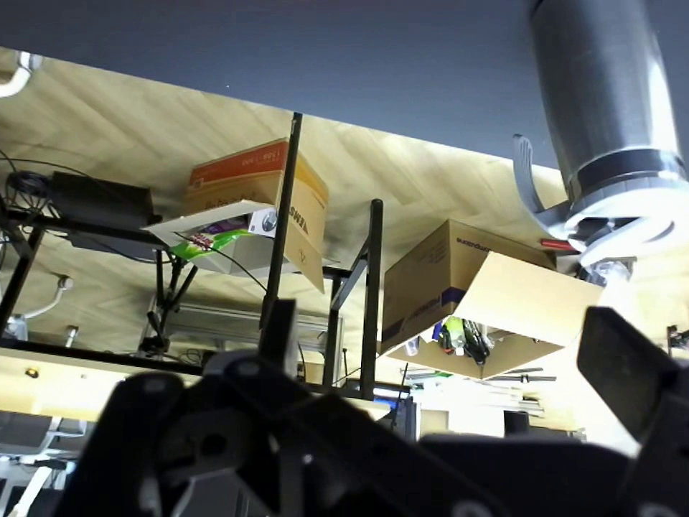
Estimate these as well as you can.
How far is it from the spot at pixel x=502, y=306 over to the open cardboard box at x=418, y=287? Round it.
That's roughly 0.4 meters.
Could you figure out which of the spot at pixel x=580, y=39 and the open cardboard box at x=418, y=287 is farther away?
That would be the open cardboard box at x=418, y=287.
Compare the spot at pixel x=603, y=145 with the spot at pixel x=457, y=154: which one is closer to the camera?
I'd say the spot at pixel x=603, y=145.
does the camera sit more than 0.56 meters from the spot at pixel x=647, y=217
Write 1 for yes and 0 for no.
0
Identify the one closer to the camera: the spot at pixel x=502, y=306 or the spot at pixel x=331, y=340.
The spot at pixel x=502, y=306 is closest.
Estimate depth: the spot at pixel x=475, y=225. Round it.
2.1 meters or so.
